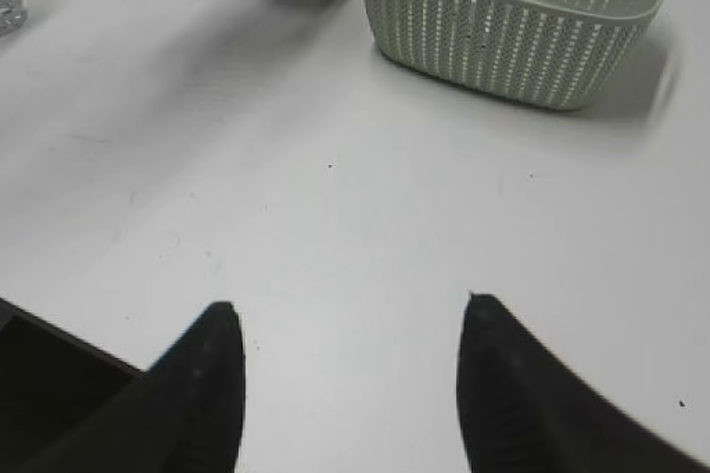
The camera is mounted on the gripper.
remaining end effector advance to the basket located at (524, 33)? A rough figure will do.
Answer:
Approximately 34 centimetres
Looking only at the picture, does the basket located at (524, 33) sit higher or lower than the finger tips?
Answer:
Higher
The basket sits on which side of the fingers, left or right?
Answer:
Right
